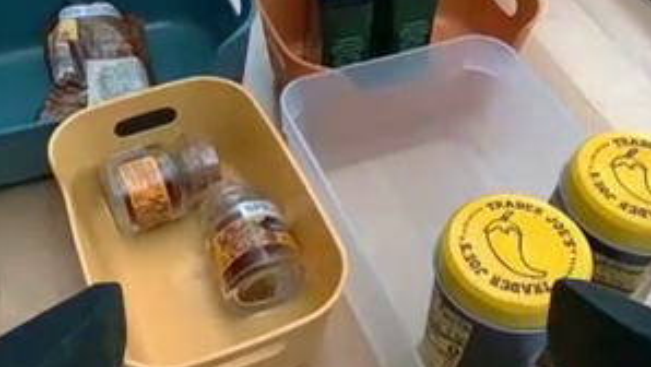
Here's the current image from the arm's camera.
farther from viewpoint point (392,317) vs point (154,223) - point (154,223)
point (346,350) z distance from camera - 13.1 in
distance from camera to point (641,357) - 3.4 in
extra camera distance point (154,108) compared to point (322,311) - 3.4 in
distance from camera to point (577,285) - 4.1 in
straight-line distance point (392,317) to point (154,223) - 5.5 in
